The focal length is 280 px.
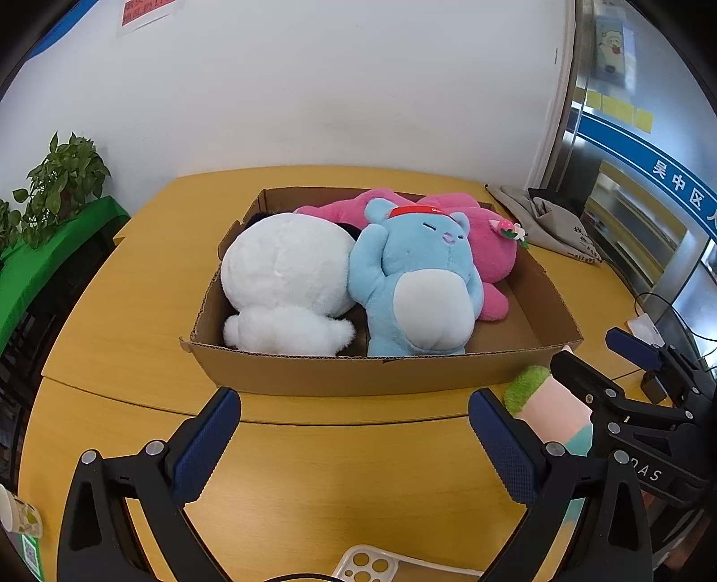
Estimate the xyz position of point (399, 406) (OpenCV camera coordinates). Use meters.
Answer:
(0.048, 0.106, 0.284)

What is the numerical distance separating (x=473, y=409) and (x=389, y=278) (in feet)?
0.612

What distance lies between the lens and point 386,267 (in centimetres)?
28.5

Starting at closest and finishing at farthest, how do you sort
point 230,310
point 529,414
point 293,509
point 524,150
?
1. point 293,509
2. point 529,414
3. point 230,310
4. point 524,150

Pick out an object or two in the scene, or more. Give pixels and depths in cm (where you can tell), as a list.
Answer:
- clear phone case [367,564]
- white plush [287,277]: 24.7 cm
- pink plush [488,250]: 35.0 cm
- grey cloth bag [546,218]: 56.6 cm
- paper cup [19,514]
- blue plush [412,287]: 25.8 cm

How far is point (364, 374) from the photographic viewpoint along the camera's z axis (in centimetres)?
24.3

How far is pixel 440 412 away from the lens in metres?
0.280

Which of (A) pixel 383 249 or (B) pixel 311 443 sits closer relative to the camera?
(B) pixel 311 443

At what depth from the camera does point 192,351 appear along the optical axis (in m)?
0.215

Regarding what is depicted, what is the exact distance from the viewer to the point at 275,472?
224 millimetres

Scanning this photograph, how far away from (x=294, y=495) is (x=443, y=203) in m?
0.473

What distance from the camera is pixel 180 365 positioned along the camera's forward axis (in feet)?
0.947

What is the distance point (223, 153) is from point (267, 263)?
75.1 cm

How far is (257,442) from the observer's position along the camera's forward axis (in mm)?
243

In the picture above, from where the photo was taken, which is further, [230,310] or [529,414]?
[230,310]

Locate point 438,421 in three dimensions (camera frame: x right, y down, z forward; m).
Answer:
(0.091, 0.123, 0.273)

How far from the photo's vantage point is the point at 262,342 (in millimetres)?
254

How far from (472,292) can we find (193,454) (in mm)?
324
